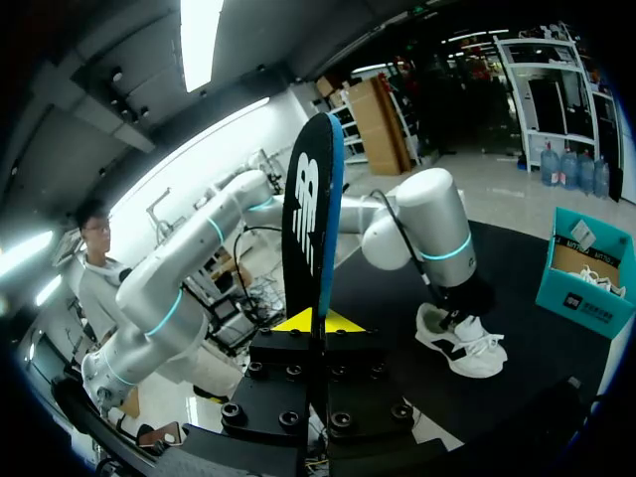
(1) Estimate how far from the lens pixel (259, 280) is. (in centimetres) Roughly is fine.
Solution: 255 cm
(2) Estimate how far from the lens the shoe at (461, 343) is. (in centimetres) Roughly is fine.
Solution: 35 cm
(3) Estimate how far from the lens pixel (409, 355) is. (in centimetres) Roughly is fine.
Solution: 47 cm
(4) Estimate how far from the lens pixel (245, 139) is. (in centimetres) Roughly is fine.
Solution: 417 cm
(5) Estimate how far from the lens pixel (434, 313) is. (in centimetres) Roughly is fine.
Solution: 46 cm
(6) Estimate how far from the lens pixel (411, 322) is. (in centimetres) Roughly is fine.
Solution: 55 cm
